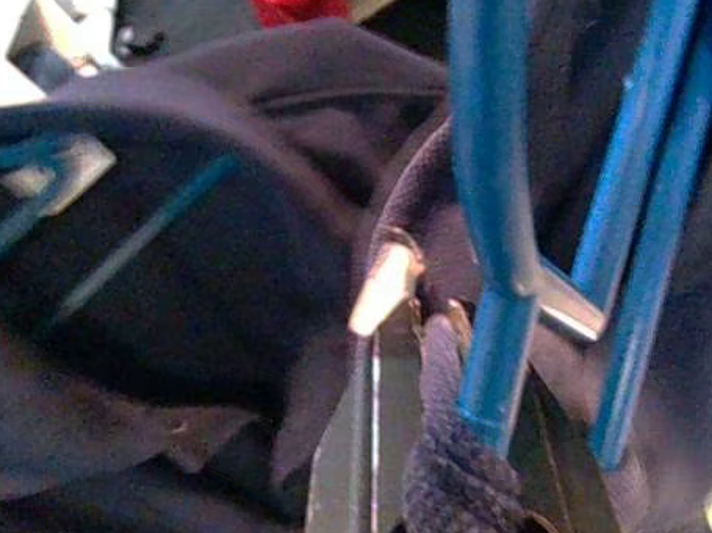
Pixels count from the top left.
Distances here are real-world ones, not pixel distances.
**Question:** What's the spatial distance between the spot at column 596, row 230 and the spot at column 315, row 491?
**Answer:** 0.060 m.

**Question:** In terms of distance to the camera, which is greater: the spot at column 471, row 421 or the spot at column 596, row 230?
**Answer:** The spot at column 596, row 230.

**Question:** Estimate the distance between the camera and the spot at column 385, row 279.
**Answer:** 0.097 m.

